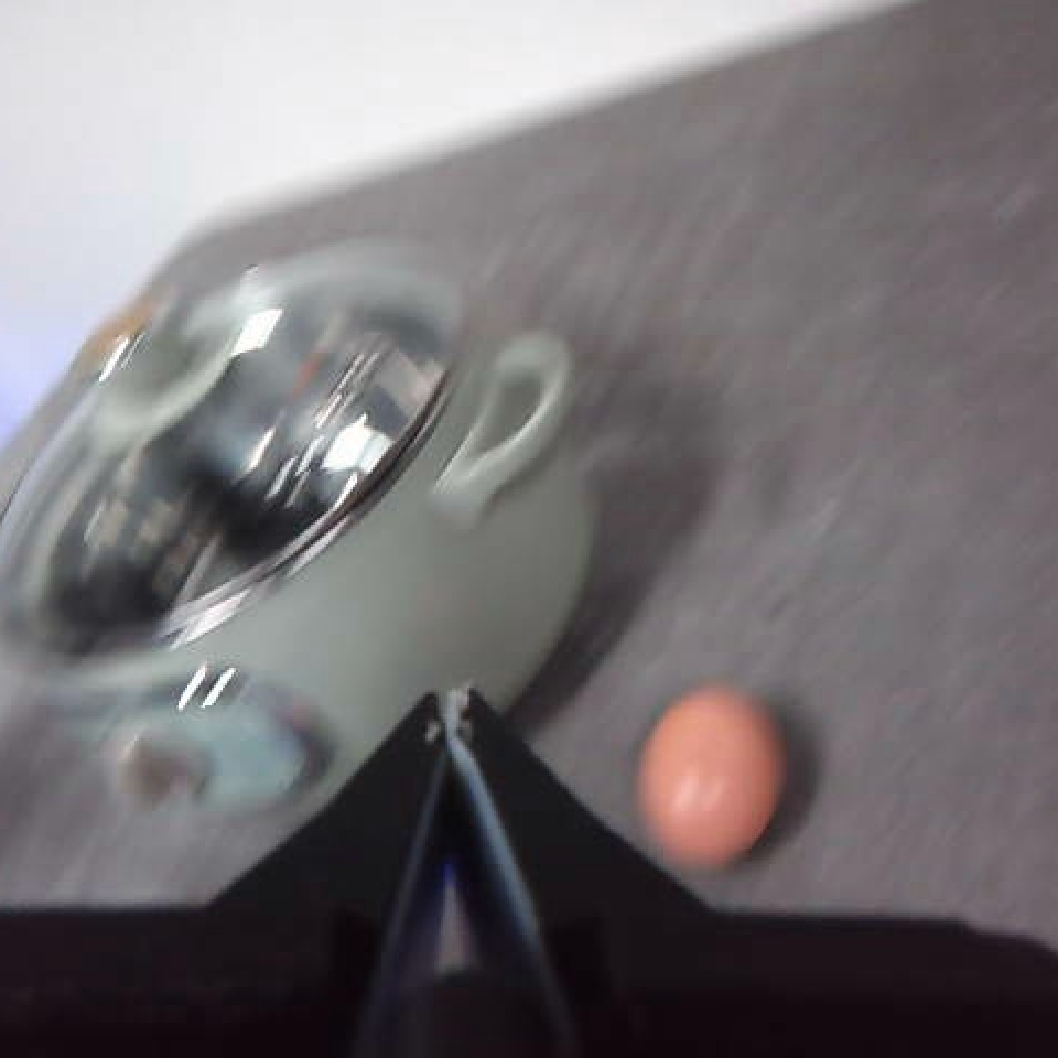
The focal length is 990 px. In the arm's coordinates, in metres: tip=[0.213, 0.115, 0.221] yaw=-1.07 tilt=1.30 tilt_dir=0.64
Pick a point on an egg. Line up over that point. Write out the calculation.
Egg: pixel (715, 772)
Where the gripper would land: below the picture
Gap right in the picture ≈ 0.009 m
Gap up in the picture ≈ 0.108 m
Picture right, in the arm's axes = (cos(yaw), sin(yaw)) = (cos(-1.07), sin(-1.07)) = (0.480, -0.877)
Picture up, in the arm's axes = (-sin(yaw), cos(yaw)) = (0.877, 0.480)
Move = gap right * picture right + gap up * picture up = 0.009 * (0.480, -0.877) + 0.108 * (0.877, 0.480) = (0.099, 0.044) m
New position = tip + move = (0.213, 0.115) + (0.099, 0.044) = (0.312, 0.159) m
Distance to move = sqrt(0.099^2 + 0.044^2) = 0.108 m
Lined up before moving (within 0.02 m)? 0.108 >= 0.02, so no
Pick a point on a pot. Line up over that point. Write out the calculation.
Pot: pixel (393, 563)
Where the gripper would land: below the picture
Gap right in the picture ≈ -0.068 m
Gap up in the picture ≈ 0.165 m
Picture right, in the arm's axes = (cos(yaw), sin(yaw)) = (cos(-1.07), sin(-1.07)) = (0.480, -0.877)
Picture up, in the arm's axes = (-sin(yaw), cos(yaw)) = (0.877, 0.480)
Move = gap right * picture right + gap up * picture up = -0.068 * (0.480, -0.877) + 0.165 * (0.877, 0.480) = (0.112, 0.139) m
New position = tip + move = (0.213, 0.115) + (0.112, 0.139) = (0.325, 0.254) m
Distance to move = sqrt(0.112^2 + 0.139^2) = 0.179 m
Lined up before moving (within 0.02 m)? 0.179 >= 0.02, so no
